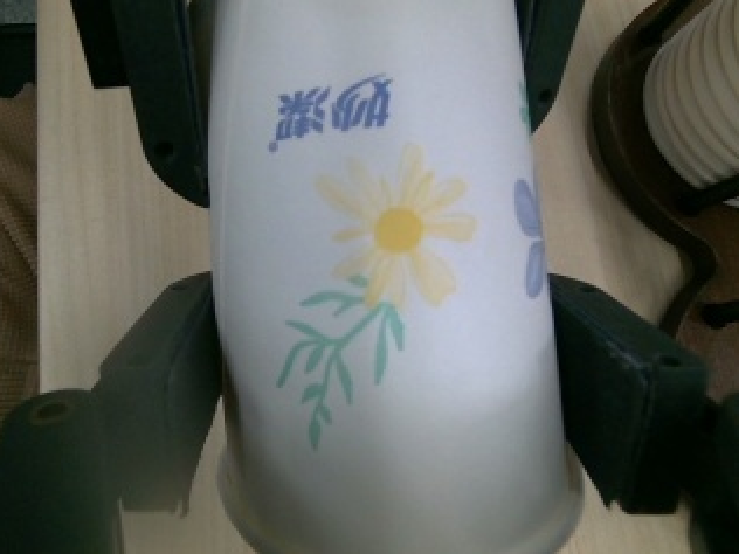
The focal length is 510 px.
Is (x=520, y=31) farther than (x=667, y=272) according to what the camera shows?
No

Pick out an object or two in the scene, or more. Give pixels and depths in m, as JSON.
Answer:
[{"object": "cup", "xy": [387, 288], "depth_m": 0.057}]

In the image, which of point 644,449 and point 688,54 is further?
point 688,54

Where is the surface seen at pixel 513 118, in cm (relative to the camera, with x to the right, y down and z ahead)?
(1.8, -2.0, 6.5)

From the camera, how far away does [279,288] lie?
0.196 feet

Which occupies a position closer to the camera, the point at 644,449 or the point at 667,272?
the point at 644,449

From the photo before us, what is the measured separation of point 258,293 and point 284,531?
3.0cm

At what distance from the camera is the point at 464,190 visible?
0.193 feet

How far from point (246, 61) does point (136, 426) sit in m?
0.04

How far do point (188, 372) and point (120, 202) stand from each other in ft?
0.39

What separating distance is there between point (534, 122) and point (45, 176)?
0.15 metres

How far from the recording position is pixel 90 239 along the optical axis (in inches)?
6.24

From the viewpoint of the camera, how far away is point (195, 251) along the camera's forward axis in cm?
16.3

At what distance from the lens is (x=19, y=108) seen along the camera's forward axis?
25.8 cm

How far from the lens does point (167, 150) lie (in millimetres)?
72

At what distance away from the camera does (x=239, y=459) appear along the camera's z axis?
6.9 centimetres

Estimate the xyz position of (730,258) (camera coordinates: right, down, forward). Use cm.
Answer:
(11.9, -0.6, 17.7)

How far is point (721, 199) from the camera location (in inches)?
6.46
